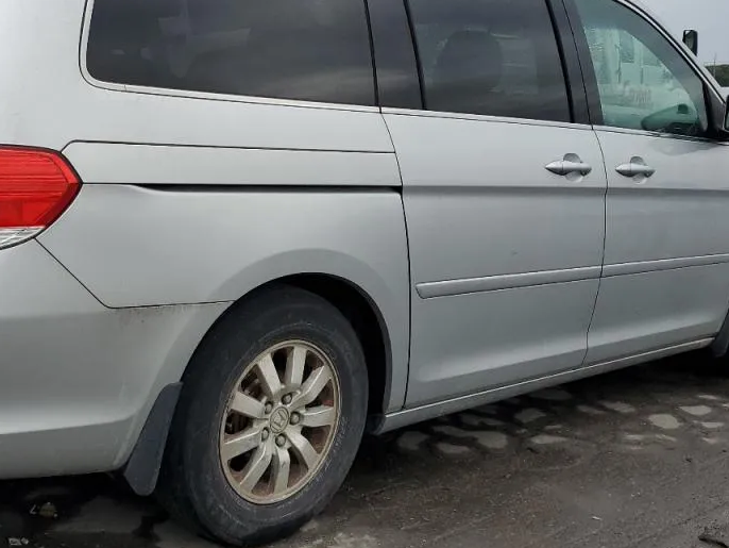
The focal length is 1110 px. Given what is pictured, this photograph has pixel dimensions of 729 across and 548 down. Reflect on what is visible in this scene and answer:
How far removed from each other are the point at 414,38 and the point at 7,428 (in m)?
1.79

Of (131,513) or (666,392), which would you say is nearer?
(131,513)

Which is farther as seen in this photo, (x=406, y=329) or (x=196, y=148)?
(x=406, y=329)

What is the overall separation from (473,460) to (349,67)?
5.25 feet

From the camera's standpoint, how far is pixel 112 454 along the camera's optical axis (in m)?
2.76

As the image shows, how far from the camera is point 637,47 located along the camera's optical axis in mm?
4719

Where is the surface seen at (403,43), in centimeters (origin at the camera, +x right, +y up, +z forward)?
(12, 73, 350)

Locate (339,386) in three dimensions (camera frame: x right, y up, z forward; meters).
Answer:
(-0.08, -0.33, 3.32)

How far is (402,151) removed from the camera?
3379 millimetres

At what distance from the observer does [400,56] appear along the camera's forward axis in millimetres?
3475

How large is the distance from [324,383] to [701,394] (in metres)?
2.65

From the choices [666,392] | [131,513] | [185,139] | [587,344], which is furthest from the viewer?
[666,392]

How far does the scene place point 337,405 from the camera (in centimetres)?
334

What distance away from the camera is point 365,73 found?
3349 millimetres

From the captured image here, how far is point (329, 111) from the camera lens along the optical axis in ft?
10.5

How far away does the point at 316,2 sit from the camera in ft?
10.7

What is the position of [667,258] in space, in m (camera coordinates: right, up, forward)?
(1.23, 0.07, 4.67)

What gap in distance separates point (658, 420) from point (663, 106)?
1315 millimetres

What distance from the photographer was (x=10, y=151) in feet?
8.07

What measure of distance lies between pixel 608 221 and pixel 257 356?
177 cm

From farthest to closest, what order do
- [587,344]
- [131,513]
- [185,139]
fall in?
[587,344] → [131,513] → [185,139]

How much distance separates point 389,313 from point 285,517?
0.68 metres

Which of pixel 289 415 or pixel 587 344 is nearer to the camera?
pixel 289 415
